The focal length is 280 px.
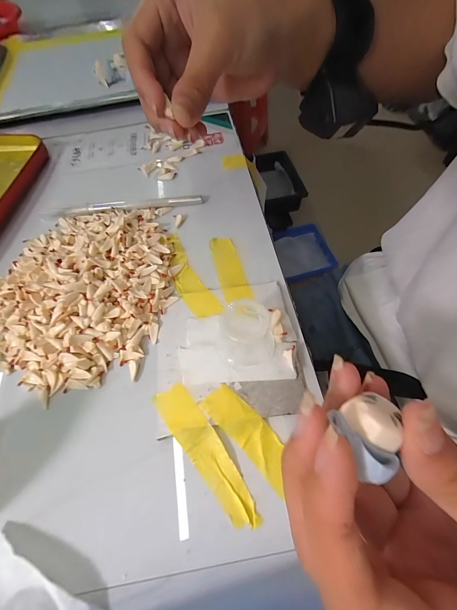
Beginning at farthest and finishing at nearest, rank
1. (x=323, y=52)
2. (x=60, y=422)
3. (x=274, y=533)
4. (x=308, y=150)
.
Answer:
(x=308, y=150), (x=323, y=52), (x=60, y=422), (x=274, y=533)

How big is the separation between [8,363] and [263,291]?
180 mm

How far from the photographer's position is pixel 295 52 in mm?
192

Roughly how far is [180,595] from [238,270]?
186mm

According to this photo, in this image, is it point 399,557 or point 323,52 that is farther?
point 323,52

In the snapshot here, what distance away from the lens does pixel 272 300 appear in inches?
7.82

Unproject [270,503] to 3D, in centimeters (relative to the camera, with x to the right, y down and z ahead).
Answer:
(2.2, 10.3, 14.3)

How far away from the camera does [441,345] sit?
8.64 inches

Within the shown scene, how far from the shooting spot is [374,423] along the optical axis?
0.088 meters

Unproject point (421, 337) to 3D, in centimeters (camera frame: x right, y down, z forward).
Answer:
(16.4, 2.7, 23.6)

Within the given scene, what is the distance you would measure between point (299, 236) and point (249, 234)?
0.977m

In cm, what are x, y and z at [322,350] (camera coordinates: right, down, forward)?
(11.3, 5.4, 33.3)

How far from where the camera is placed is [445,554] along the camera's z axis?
0.096m

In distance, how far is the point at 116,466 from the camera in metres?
0.160

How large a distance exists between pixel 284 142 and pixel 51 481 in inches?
53.85

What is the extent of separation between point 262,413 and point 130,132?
0.331 metres

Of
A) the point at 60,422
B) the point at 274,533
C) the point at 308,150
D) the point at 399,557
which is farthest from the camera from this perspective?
the point at 308,150

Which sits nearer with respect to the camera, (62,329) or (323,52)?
(62,329)

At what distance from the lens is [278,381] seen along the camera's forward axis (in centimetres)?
17.0

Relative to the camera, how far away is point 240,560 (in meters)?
0.133

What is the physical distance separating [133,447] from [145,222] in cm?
17.3

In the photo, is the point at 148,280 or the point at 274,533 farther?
the point at 148,280

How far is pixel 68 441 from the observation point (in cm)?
16.6
